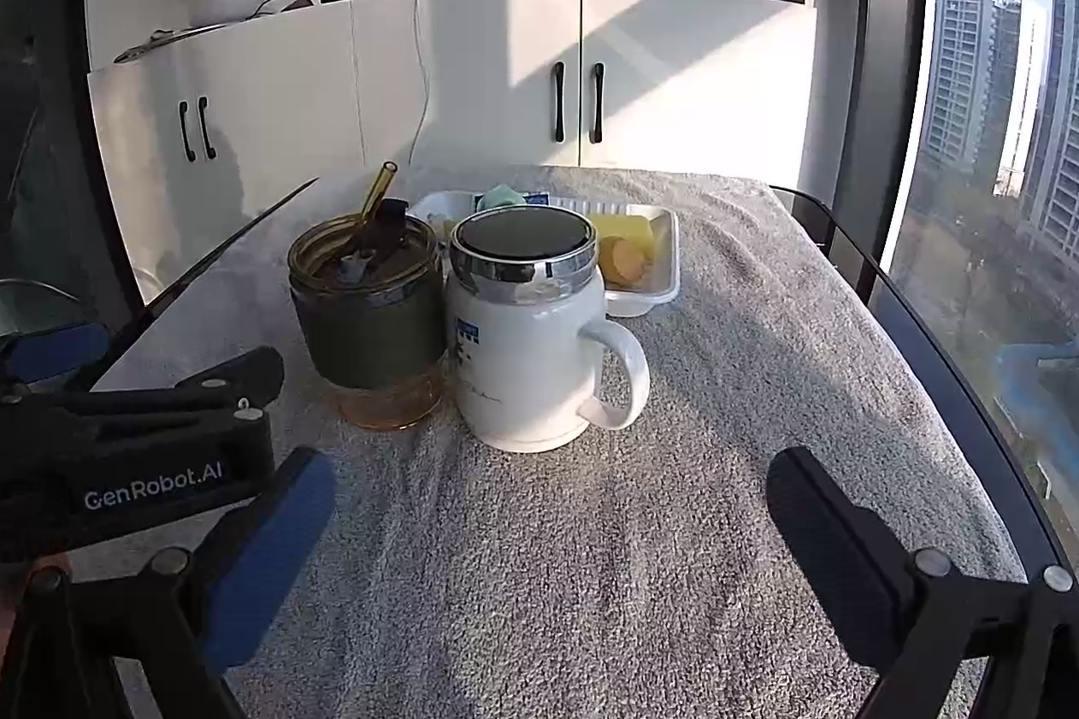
If the yellow sponge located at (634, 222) and the white mug swapped places, would the yellow sponge look smaller to the camera afterward?
[A] no [B] yes
A
Starting a slow upward pan at the bottom of the picture, which would a viewer see before the other: the white mug or the yellow sponge?
[A] the white mug [B] the yellow sponge
A
Suppose a laser rangefinder on the camera measures both. Which reflection returns sooner, the yellow sponge or the white mug?
[A] the yellow sponge [B] the white mug
B
Scanning this photo from top to bottom, which of the white mug or the yellow sponge do you reach last?
[A] the white mug [B] the yellow sponge
A
